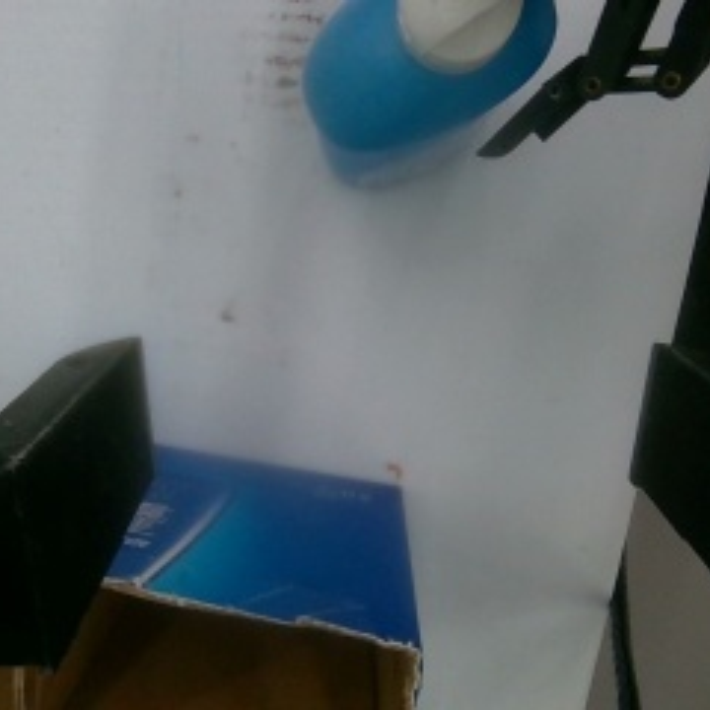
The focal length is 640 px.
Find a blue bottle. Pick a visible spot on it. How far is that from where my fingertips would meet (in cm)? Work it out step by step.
Where the fingertips would meet: pixel (384, 398), depth ≈ 11.4 cm
Blue bottle: pixel (418, 63), depth ≈ 18.5 cm
Ahead = object depth - fingertip depth = 18.5 - 11.4 = 7.1 cm
Right of the fingertips ≈ 1.6 cm
Down from the fingertips ≈ -9.2 cm
Distance = sqrt(ahead^2 + right^2 + down^2) = sqrt(7.1^2 + 1.6^2 + (-9.2)^2) = 11.7 cm
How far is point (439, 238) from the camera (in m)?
0.37
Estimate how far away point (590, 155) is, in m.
0.35
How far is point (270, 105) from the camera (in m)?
0.36
